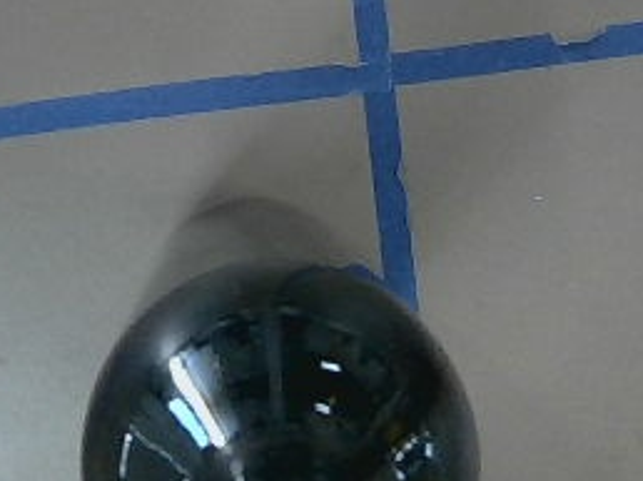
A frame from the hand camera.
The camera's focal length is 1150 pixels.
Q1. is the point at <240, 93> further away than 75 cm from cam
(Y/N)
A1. N

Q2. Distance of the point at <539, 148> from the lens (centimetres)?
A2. 36 cm

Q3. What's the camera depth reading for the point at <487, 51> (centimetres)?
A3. 35 cm

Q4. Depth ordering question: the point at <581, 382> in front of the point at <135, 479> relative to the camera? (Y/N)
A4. N

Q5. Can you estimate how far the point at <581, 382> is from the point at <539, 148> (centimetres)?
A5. 7 cm

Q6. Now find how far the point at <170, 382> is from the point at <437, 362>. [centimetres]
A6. 5 cm

